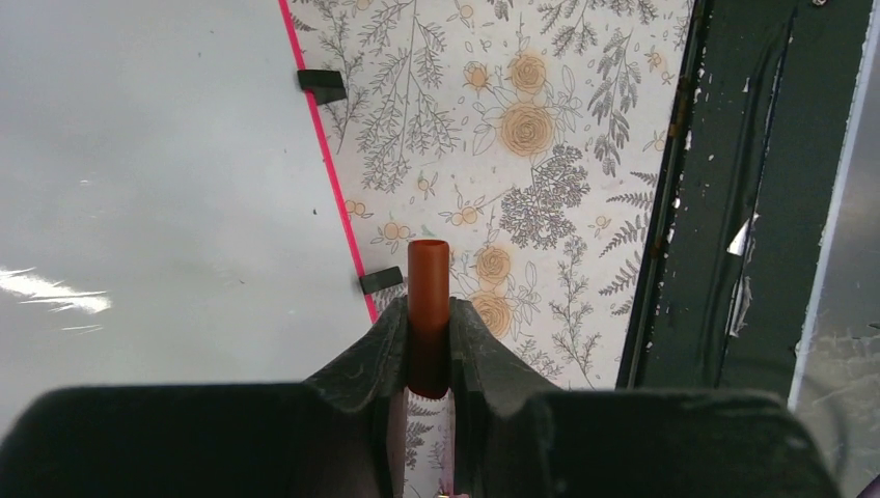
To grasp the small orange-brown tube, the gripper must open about 1.0 cm.
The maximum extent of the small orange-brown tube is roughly 4.2 cm.
